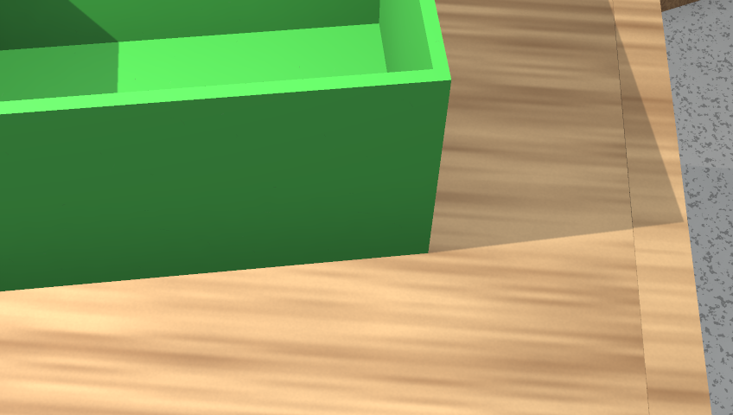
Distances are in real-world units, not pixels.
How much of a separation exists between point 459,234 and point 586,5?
0.333 feet

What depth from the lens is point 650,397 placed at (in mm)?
254

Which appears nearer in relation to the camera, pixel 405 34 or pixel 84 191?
pixel 84 191

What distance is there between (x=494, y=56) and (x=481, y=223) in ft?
0.209

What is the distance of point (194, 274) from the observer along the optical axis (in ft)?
0.891

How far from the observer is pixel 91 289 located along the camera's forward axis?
26.8 cm

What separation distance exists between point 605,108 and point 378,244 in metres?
0.089

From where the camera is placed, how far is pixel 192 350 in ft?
0.850

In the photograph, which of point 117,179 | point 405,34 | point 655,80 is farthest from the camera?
point 655,80

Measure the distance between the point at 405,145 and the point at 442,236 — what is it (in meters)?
0.053

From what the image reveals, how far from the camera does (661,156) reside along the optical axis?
11.65 inches

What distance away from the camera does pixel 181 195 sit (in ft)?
0.788

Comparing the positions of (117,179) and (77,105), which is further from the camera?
(117,179)

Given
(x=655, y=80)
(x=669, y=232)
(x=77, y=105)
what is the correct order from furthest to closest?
(x=655, y=80)
(x=669, y=232)
(x=77, y=105)

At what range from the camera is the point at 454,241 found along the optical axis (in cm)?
27.9

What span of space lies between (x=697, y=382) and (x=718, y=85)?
1451 millimetres

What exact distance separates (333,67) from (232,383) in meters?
0.107

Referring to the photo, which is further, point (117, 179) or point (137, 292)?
point (137, 292)

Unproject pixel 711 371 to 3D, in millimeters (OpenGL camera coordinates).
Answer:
(458, -217, -1326)

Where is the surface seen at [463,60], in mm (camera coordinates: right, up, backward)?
(31, 46, -316)

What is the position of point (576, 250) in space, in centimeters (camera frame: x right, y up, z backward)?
(5.8, -1.2, -27.8)

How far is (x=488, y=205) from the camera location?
0.286m

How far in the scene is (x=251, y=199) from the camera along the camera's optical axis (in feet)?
0.804
